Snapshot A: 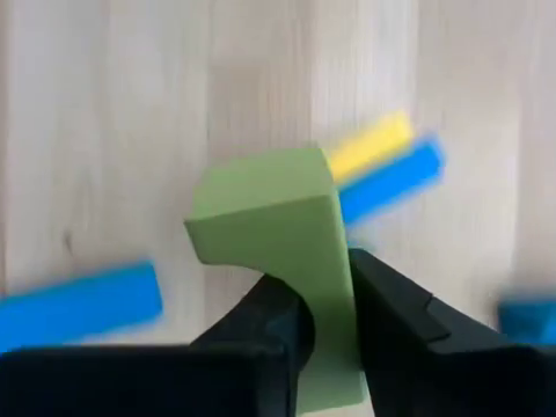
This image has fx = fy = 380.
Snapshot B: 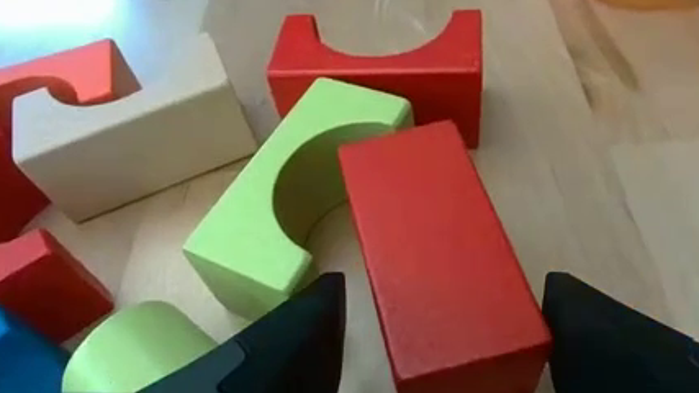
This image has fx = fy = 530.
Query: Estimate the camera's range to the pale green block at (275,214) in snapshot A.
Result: around 7 centimetres
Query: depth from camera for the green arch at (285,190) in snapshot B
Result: around 13 centimetres
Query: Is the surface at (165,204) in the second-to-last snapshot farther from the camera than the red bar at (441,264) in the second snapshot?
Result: yes
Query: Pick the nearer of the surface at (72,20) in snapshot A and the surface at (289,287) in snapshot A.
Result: the surface at (289,287) in snapshot A
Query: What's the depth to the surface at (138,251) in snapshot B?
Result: around 16 centimetres
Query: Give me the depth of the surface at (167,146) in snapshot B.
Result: around 16 centimetres
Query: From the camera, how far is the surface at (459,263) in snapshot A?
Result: around 17 centimetres
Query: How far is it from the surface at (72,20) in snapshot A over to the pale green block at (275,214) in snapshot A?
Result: around 16 centimetres
